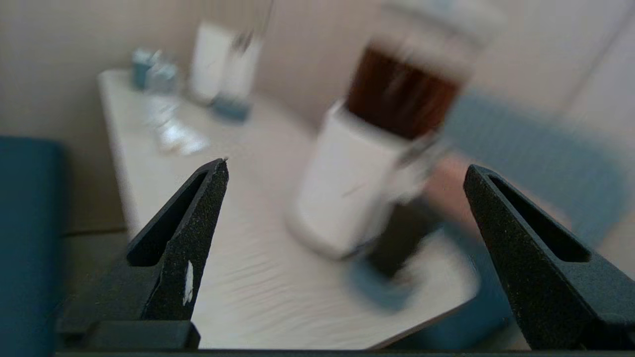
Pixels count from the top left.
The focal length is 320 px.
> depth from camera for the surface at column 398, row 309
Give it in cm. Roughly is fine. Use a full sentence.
From the lens, the surface at column 398, row 309 is about 54 centimetres away.
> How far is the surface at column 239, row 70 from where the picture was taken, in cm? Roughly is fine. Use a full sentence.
Looking through the camera, the surface at column 239, row 70 is about 107 centimetres away.
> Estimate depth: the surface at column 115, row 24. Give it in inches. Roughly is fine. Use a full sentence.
In this image, the depth of the surface at column 115, row 24 is roughly 39 inches.
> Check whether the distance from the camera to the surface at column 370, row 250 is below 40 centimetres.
No.
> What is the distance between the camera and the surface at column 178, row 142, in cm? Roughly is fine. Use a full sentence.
From the viewpoint of this photo, the surface at column 178, row 142 is 80 centimetres away.
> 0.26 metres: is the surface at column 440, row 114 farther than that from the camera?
Yes.
